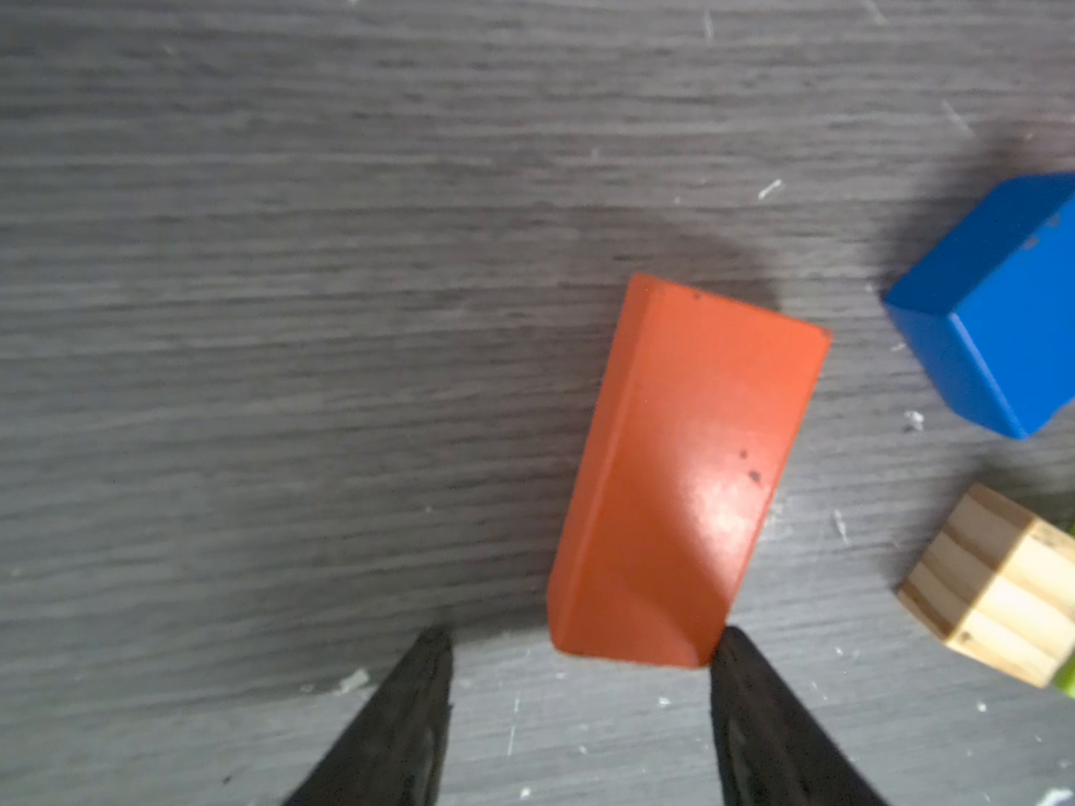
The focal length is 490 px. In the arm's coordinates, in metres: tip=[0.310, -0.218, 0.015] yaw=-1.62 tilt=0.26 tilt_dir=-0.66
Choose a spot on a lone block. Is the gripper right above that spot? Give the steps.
Lone block: pixel (686, 476)
Spot straight below the gripper: (566, 637)
Error right in the image ≈ 0.016 m
Error up in the image ≈ 0.040 m
Image right, in the arm's axes = (cos(yaw), sin(yaw)) = (cos(-1.62), sin(-1.62)) = (-0.049, -0.999)
Image up, in the arm's axes = (-sin(yaw), cos(yaw)) = (0.999, -0.049)
Move = error right × image right + error up × image up = 0.016 × (-0.049, -0.999) + 0.040 × (0.999, -0.049) = (0.039, -0.018) m
New position = tip + move = (0.310, -0.218) + (0.039, -0.018) = (0.349, -0.236) m
Length of the move = √(0.039² + (-0.018)²) = 0.043 m
Lined up (within 0.02 m)? 0.043 ≥ 0.02, so no
